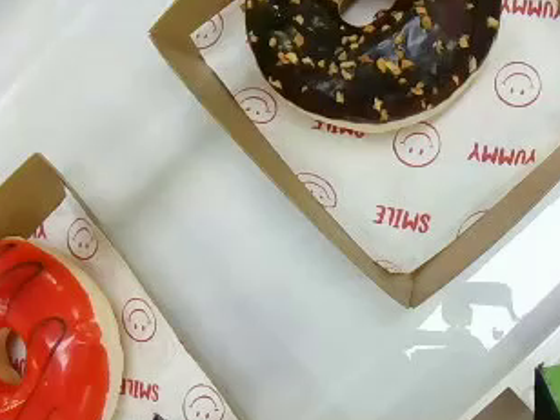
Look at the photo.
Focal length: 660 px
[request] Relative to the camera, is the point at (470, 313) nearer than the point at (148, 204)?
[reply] Yes.
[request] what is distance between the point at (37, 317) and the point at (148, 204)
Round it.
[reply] 0.06 m.
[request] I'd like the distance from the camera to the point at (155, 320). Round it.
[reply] 0.25 m.
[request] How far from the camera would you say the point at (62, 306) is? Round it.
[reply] 0.23 m.
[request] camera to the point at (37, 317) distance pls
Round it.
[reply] 0.24 m.
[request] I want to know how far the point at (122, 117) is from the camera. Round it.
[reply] 0.27 m.
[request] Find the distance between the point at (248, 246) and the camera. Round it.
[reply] 0.25 m.
